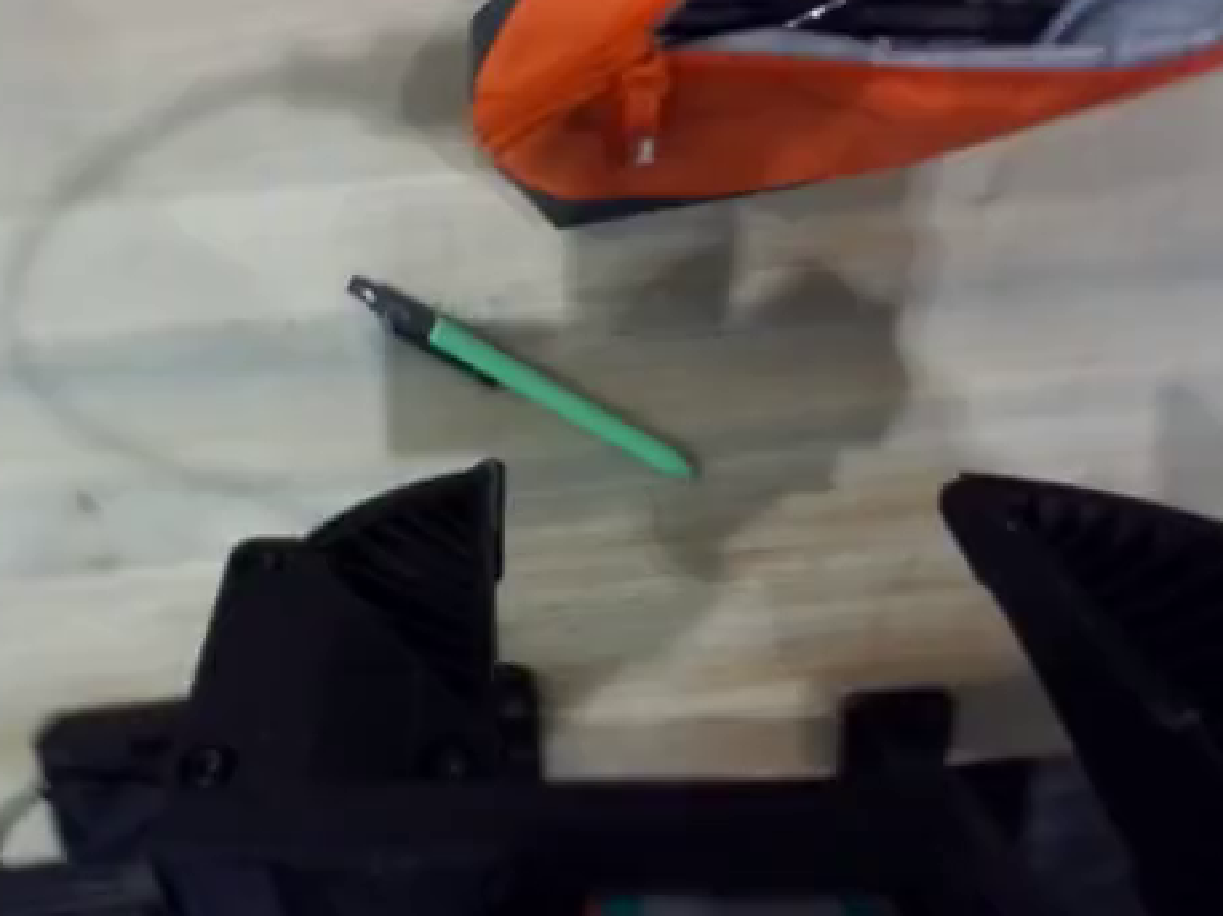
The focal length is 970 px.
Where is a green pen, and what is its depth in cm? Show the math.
Pixel: (522, 385)
Edge pixels: (347, 287), (693, 468)
Span in pixels = √((693 - 347)² + (468 - 287)²) = 390 px
Real span ≈ 14.7 cm
Depth = focal length · real span / span in pixels = 970 · 14.7 / 390 = 36.6 cm
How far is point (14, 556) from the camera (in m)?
0.374
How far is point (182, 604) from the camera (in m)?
0.382
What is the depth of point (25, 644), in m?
0.382
